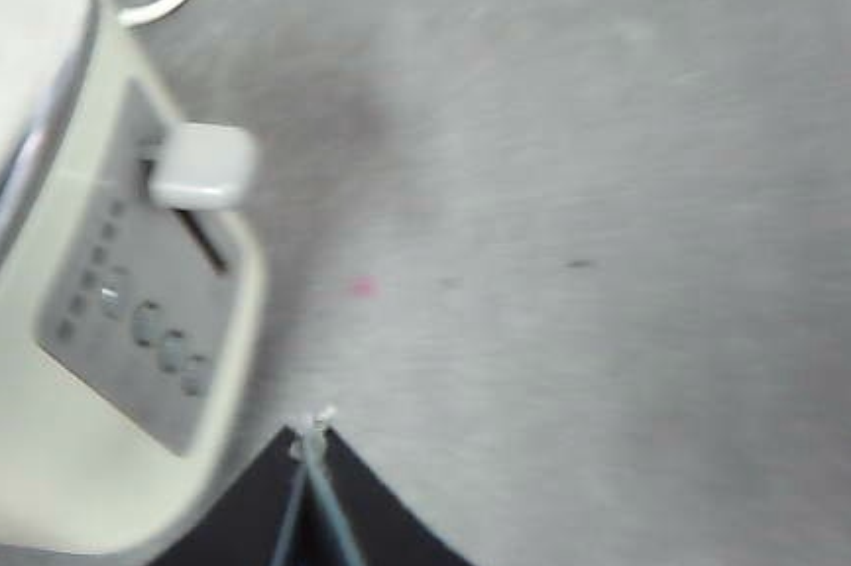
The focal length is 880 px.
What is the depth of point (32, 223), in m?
0.21
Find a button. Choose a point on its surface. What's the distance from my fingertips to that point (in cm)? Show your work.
Where the fingertips would meet: pixel (321, 443), depth ≈ 13.4 cm
Button: pixel (205, 166), depth ≈ 26.0 cm
Forward = object depth - fingertip depth = 26.0 - 13.4 = 12.6 cm
Right of the fingertips ≈ -3.4 cm
Down from the fingertips ≈ -5.7 cm
Total distance = sqrt(forward^2 + right^2 + down^2) = sqrt(12.6^2 + (-3.4)^2 + (-5.7)^2) = 14.2 cm
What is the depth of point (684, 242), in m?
0.35
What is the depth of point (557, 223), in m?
0.37
